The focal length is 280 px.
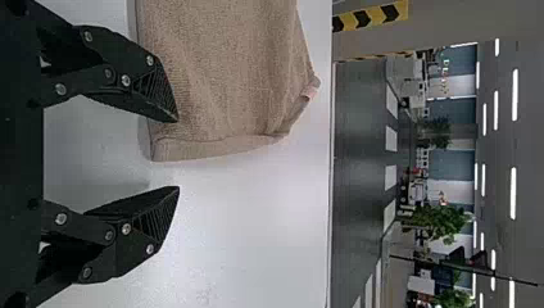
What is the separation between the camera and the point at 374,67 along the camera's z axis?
501.2cm

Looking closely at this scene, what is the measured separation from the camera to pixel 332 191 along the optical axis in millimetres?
3162

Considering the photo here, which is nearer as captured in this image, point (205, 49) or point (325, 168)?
point (205, 49)

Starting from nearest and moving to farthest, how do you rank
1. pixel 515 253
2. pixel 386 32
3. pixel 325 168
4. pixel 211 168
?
pixel 211 168 < pixel 325 168 < pixel 386 32 < pixel 515 253

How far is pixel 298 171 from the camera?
413mm

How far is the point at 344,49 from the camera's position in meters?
2.523

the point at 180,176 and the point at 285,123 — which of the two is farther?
the point at 285,123

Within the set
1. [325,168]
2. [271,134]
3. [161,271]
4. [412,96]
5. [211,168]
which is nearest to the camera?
[161,271]

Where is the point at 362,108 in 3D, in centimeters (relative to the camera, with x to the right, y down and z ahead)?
(133.1, -68.5, 429.1)

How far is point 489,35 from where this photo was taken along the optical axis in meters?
2.152

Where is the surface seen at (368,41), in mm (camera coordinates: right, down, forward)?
(781, -937, 2337)

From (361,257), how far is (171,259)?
15.310 feet

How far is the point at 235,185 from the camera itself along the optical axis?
11.48 inches

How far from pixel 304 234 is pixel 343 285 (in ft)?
11.821

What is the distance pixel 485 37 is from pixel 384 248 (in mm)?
4889

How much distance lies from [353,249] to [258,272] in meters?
4.013

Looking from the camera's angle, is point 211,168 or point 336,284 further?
point 336,284

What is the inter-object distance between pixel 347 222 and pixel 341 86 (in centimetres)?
175.2

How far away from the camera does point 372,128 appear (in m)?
4.954

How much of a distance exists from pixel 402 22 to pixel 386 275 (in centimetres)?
581.3

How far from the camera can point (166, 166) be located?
0.711 feet

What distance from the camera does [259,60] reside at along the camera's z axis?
0.986ft

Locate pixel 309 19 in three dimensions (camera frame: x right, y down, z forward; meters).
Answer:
(0.053, -0.210, 0.437)
